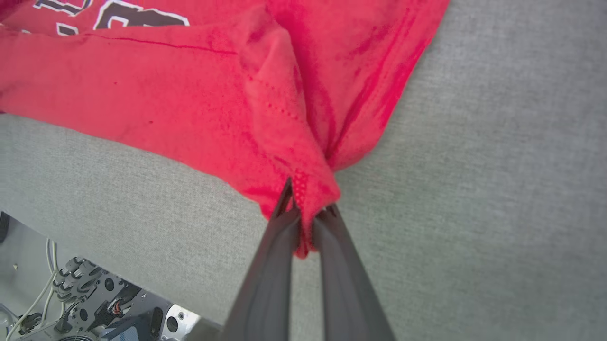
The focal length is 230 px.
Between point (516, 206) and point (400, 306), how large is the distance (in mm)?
77

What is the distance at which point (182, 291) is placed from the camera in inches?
6.37

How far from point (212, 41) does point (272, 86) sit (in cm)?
5.4

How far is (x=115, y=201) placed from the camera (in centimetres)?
16.9

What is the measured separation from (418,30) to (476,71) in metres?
0.035

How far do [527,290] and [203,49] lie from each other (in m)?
0.216

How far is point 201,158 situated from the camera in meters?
0.144

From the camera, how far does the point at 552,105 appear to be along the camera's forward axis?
0.103 metres

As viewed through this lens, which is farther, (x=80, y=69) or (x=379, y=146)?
(x=80, y=69)

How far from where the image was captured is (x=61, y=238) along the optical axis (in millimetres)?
190

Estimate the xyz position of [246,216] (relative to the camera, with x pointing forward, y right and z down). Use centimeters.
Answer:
(14.2, -3.4, 3.0)

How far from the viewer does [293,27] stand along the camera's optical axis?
0.407 ft

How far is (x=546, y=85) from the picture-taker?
4.07 inches

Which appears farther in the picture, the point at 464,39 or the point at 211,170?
the point at 211,170

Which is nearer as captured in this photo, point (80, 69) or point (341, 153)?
point (341, 153)

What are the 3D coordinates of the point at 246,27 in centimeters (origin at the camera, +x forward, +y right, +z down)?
(12.1, -2.9, -7.4)

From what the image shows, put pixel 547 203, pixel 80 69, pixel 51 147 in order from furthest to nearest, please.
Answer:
pixel 51 147 > pixel 80 69 > pixel 547 203

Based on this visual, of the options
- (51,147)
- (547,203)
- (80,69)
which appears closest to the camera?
(547,203)

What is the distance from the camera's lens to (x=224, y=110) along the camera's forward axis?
13.5cm

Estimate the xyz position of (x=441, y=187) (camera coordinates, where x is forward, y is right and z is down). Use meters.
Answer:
(0.115, 0.070, 0.010)

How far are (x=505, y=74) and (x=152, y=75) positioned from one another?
0.639ft

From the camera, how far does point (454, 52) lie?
11.2cm

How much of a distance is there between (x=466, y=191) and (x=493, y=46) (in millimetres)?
72
